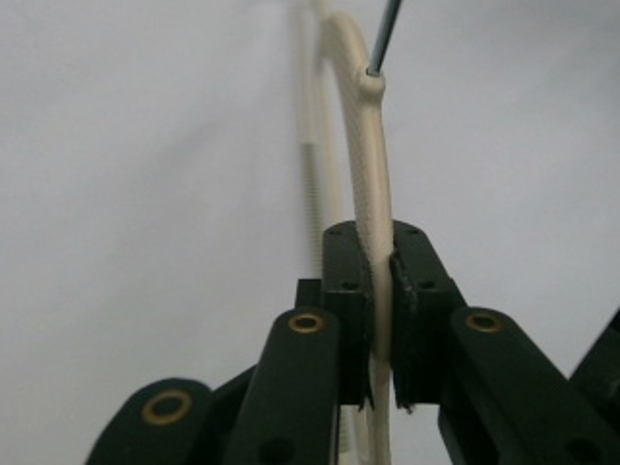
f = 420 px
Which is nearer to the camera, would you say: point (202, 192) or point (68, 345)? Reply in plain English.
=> Point (68, 345), by the look of it.
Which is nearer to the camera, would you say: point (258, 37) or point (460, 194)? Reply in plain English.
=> Point (460, 194), by the look of it.
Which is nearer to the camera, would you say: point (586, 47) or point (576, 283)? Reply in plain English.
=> Point (576, 283), by the look of it.
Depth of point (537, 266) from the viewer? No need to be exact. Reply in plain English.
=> Depth: 8 inches.
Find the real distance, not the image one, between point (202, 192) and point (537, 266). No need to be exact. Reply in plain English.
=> Around 7 inches.
